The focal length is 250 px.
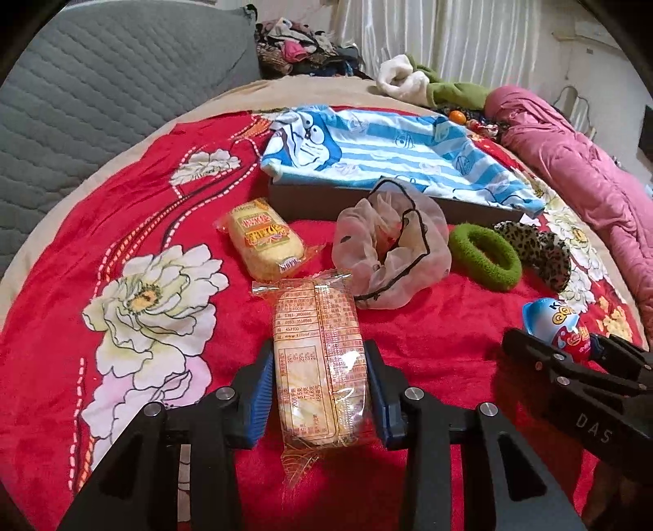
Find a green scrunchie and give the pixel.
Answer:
[485, 255]

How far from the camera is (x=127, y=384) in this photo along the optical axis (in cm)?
11.0

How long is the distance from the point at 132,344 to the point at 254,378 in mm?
112

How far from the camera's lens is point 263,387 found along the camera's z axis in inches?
3.32

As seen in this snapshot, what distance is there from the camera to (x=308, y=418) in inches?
3.36

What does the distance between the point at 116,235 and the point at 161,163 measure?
0.14m

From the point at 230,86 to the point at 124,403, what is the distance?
4.408ft

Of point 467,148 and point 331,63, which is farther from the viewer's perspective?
point 331,63

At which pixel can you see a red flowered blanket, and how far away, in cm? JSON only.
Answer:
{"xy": [163, 228], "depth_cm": 20.4}

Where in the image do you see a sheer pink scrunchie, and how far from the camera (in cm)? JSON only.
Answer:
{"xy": [392, 249], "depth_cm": 17.3}

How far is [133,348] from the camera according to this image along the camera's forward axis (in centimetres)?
12.8

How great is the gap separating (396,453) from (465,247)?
164mm

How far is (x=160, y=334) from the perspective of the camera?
140mm

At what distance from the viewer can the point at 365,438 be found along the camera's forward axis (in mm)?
82

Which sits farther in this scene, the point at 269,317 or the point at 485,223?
the point at 485,223

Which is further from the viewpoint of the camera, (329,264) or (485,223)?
(485,223)

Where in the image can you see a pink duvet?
(580, 163)

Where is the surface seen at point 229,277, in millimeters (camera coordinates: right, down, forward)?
(-67, -2, 173)

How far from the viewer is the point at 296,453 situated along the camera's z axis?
84 mm

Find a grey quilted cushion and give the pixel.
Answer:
(82, 98)

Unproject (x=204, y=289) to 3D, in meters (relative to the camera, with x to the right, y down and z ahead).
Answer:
(-0.082, 0.007, 0.161)

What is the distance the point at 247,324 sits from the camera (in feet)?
0.49

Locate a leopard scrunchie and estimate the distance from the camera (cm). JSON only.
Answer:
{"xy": [534, 249], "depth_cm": 18.2}
